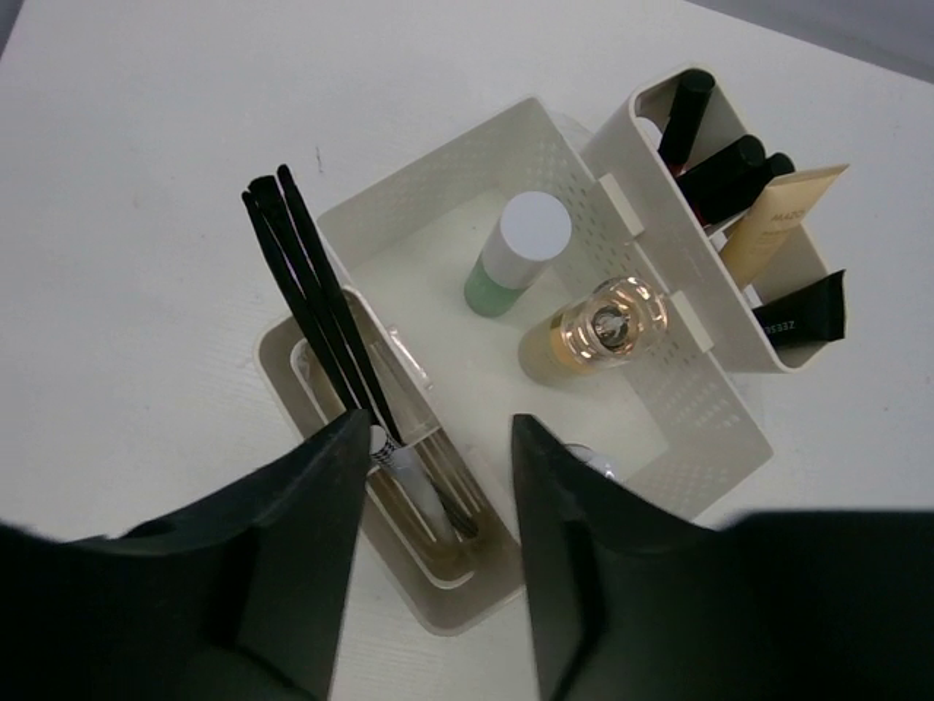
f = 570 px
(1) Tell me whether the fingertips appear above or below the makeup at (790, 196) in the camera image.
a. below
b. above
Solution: a.
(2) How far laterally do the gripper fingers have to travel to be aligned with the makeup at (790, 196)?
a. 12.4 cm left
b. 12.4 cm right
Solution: b.
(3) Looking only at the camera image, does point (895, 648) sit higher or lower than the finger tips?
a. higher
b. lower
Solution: b.
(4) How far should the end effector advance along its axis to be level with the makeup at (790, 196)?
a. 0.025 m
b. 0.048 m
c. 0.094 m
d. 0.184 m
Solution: c.
